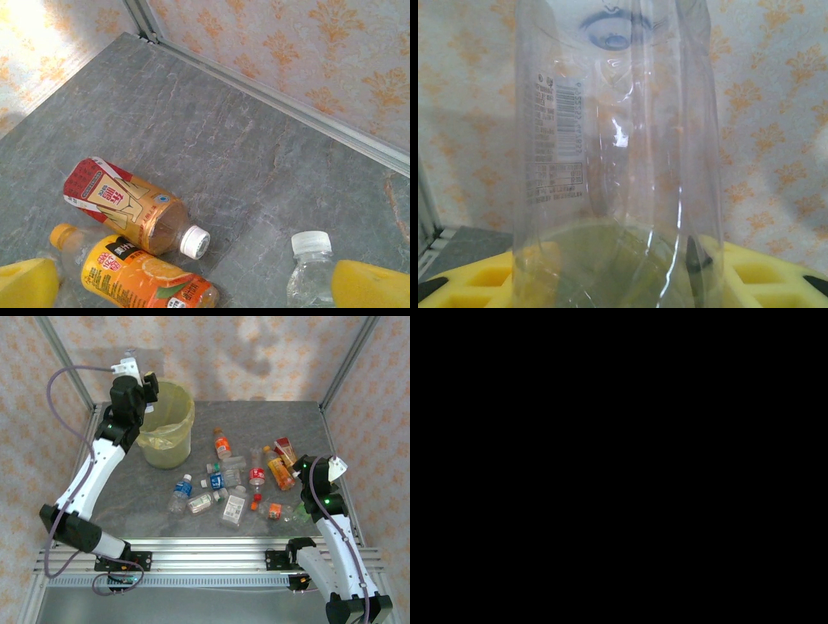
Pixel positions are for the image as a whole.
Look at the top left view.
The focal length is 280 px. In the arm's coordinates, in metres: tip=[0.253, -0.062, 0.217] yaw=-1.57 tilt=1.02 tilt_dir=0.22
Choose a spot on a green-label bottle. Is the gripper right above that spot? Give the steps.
Green-label bottle: pixel (311, 284)
Spot straight below the gripper: (268, 307)
Offset right in the picture ~ 0.040 m
Offset up in the picture ~ 0.013 m
Picture right, in the arm's axes = (cos(yaw), sin(yaw)) = (cos(-1.57), sin(-1.57)) = (0.001, -1.000)
Picture up, in the arm's axes = (-sin(yaw), cos(yaw)) = (1.000, 0.001)
Move = offset right * picture right + offset up * picture up = 0.040 * (0.001, -1.000) + 0.013 * (1.000, 0.001) = (0.013, -0.040) m
Goal = tip + move = (0.253, -0.062) + (0.013, -0.040) = (0.266, -0.102) m
Length of the move = sqrt(0.013**2 + (-0.040)**2) = 0.042 m
Lined up (within 0.02 m)? 0.042 >= 0.02, so no
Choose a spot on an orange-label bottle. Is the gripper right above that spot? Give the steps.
Orange-label bottle: pixel (141, 284)
Spot straight below the gripper: (268, 307)
Offset right in the picture ~ -0.102 m
Offset up in the picture ~ 0.018 m
Picture right, in the arm's axes = (cos(yaw), sin(yaw)) = (cos(-1.57), sin(-1.57)) = (0.001, -1.000)
Picture up, in the arm's axes = (-sin(yaw), cos(yaw)) = (1.000, 0.001)
Move = offset right * picture right + offset up * picture up = -0.102 * (0.001, -1.000) + 0.018 * (1.000, 0.001) = (0.018, 0.102) m
Goal = tip + move = (0.253, -0.062) + (0.018, 0.102) = (0.271, 0.040) m
Length of the move = sqrt(0.018**2 + 0.102**2) = 0.104 m
Lined up (within 0.02 m)? 0.104 >= 0.02, so no
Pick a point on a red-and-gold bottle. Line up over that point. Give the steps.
Red-and-gold bottle: pixel (131, 206)
Spot straight below the gripper: (268, 307)
Offset right in the picture ~ -0.117 m
Offset up in the picture ~ 0.093 m
Picture right, in the arm's axes = (cos(yaw), sin(yaw)) = (cos(-1.57), sin(-1.57)) = (0.001, -1.000)
Picture up, in the arm's axes = (-sin(yaw), cos(yaw)) = (1.000, 0.001)
Move = offset right * picture right + offset up * picture up = -0.117 * (0.001, -1.000) + 0.093 * (1.000, 0.001) = (0.093, 0.117) m
Goal = tip + move = (0.253, -0.062) + (0.093, 0.117) = (0.346, 0.055) m
Length of the move = sqrt(0.093**2 + 0.117**2) = 0.149 m
Lined up before moving (within 0.02 m)? 0.149 >= 0.02, so no
